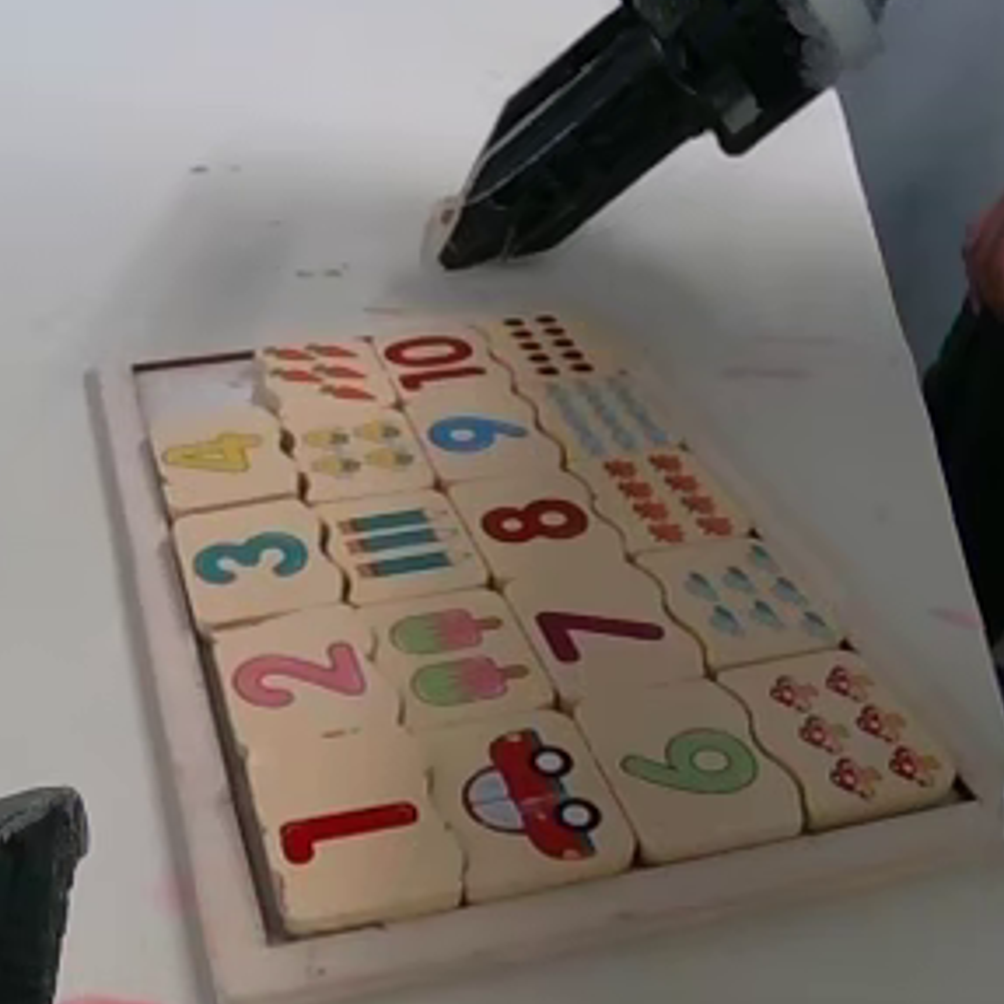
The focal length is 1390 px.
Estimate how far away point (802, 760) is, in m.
0.225
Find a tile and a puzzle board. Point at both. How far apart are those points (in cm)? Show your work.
Tile: pixel (694, 781), depth ~ 22.0 cm
Puzzle board: pixel (515, 694), depth ~ 23.6 cm
Gap across the image ~ 3.0 cm
Depth gap = 23.6 - 22.0 = 1.6 cm
Straight-line distance = sqrt(gap across the image**2 + depth gap**2) = sqrt(3.0**2 + 1.6**2) = 3.4 cm
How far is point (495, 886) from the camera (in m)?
0.202
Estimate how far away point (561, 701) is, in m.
0.236
